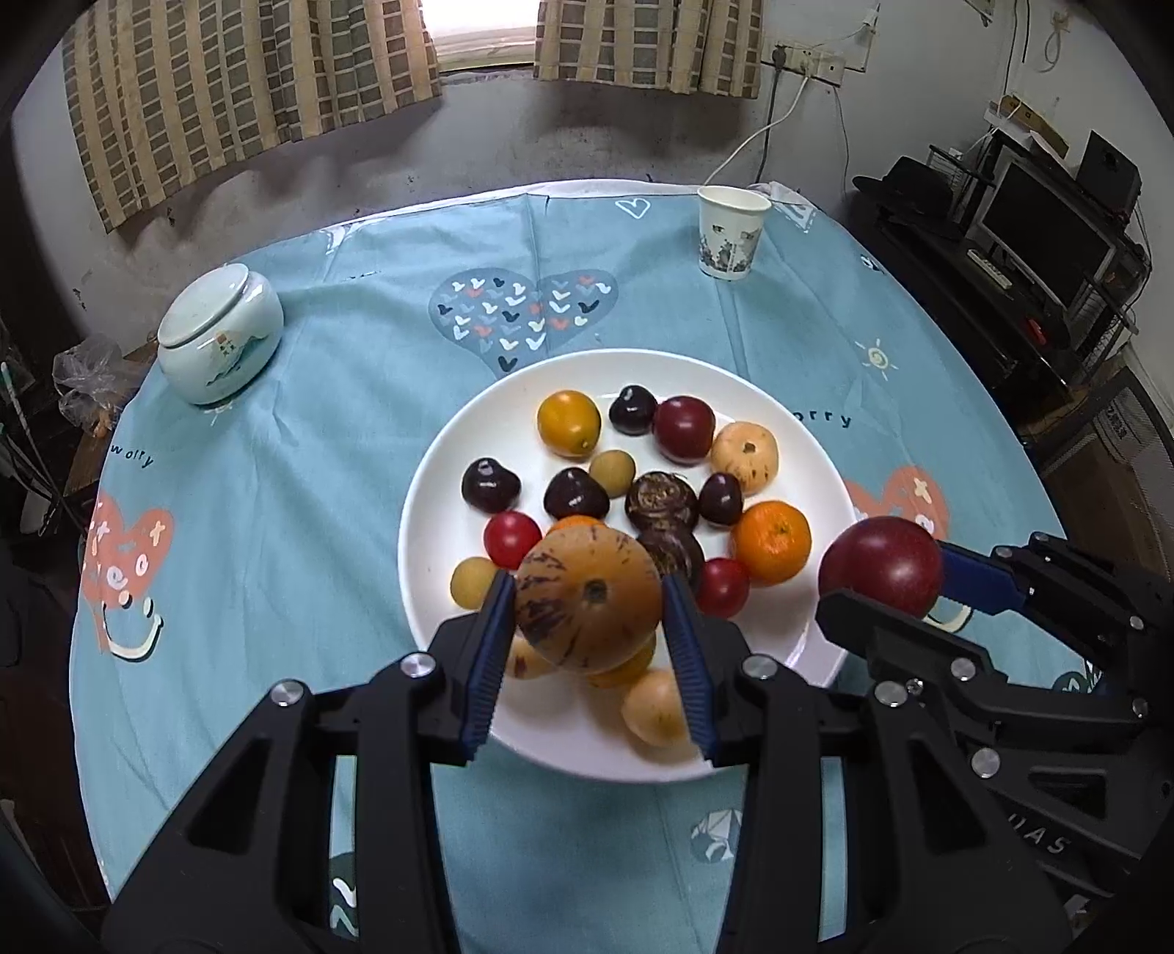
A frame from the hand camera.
Regardless of apparent size in the photo, which is smaller, the speckled tan fruit located at [588, 584] or the paper cup? Answer: The speckled tan fruit
Picture the camera frozen in place: which way must the light blue cloth located at [279, 488] move to reach the horizontal centre of the image? Answer: Right
As the frame is displayed, does the nearly white plate located at [552, 720] sit down or up from the light blue cloth located at [279, 488]? Answer: Down
how far and which way, in camera directions (left/right, up/down, forward/back), is the paper cup located at [731, 213] from the speckled tan fruit located at [588, 584]? Answer: 129 millimeters right, 256 millimeters up, 235 millimeters forward
